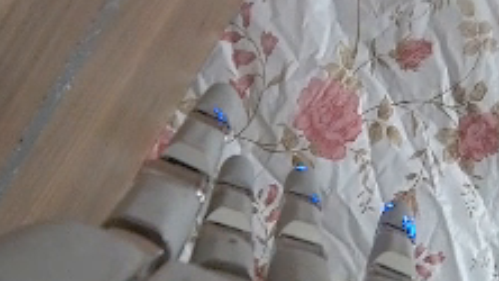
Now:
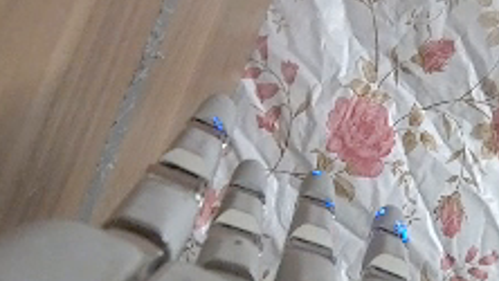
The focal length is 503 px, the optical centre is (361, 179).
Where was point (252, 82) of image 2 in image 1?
[230, 45]
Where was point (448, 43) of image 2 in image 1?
[426, 45]
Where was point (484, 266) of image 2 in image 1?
[429, 264]
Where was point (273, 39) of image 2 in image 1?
[257, 7]
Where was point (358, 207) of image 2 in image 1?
[317, 188]
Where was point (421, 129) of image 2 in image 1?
[388, 122]
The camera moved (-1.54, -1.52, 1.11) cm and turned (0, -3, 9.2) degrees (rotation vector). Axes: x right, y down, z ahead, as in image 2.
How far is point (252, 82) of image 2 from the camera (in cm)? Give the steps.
Same point in image 1: (230, 45)
Lens distortion: small, but non-square pixels can throw off triangulation
Depth by eye ~ 53.8 cm
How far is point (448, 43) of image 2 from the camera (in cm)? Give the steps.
Same point in image 1: (426, 45)
Lens distortion: small, but non-square pixels can throw off triangulation
Depth by eye ~ 55.7 cm
